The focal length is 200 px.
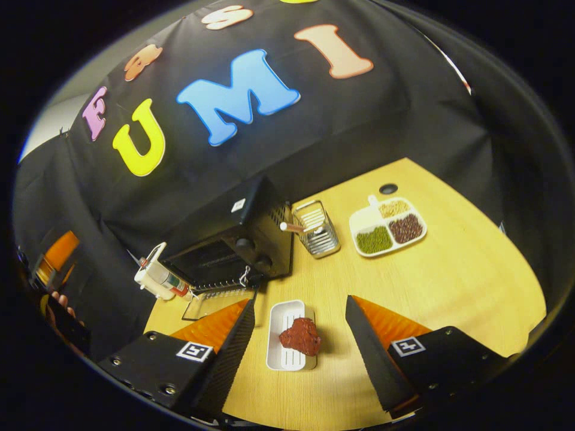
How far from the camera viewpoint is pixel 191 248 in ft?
1.242

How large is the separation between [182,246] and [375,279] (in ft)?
1.369

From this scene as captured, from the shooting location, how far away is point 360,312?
112mm

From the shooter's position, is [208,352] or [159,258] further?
[159,258]

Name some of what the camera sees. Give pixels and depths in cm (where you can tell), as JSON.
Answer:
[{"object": "white tray", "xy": [281, 354], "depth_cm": 24.5}, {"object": "black oven", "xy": [227, 248]}]

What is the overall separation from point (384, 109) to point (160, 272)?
96.2cm

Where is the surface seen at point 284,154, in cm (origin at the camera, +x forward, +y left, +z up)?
(58.8, 1.2, 22.2)

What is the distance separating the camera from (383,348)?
2.51 inches

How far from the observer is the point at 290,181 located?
0.640 metres

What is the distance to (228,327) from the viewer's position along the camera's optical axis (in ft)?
0.319

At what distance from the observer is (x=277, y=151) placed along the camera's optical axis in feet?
1.911

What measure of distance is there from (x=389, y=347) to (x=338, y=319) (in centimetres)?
24.6

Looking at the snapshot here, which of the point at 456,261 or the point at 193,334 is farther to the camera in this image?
the point at 456,261

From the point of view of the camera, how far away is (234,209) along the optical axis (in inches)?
15.60

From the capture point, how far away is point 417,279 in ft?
0.825

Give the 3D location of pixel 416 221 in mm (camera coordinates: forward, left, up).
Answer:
(335, -270, -13)

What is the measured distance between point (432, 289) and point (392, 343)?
244 millimetres

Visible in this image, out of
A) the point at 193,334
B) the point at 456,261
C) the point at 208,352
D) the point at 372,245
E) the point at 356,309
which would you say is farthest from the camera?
the point at 372,245
